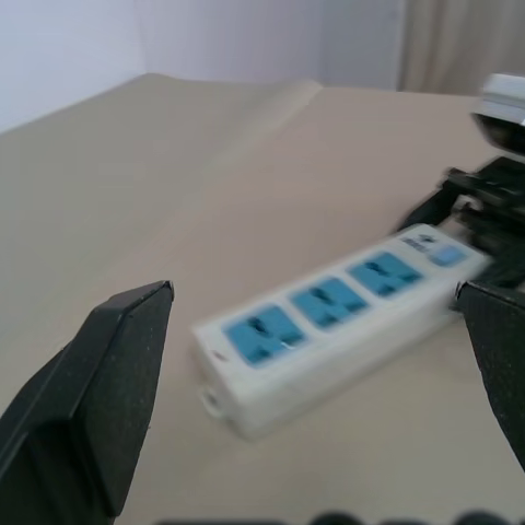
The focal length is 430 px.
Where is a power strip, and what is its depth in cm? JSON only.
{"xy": [287, 349], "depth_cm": 22.6}
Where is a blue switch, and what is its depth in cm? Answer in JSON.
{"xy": [384, 273], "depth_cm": 27.1}
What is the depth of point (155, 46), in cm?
87.4
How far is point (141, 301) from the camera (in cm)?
8.4
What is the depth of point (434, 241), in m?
0.288
